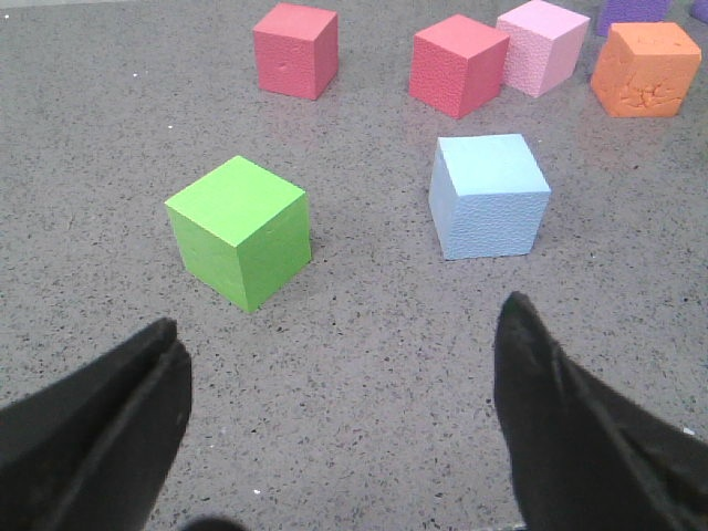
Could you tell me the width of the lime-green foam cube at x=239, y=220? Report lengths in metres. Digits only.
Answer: 0.089
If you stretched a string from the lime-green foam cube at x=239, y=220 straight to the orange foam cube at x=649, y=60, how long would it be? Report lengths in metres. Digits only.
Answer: 0.370
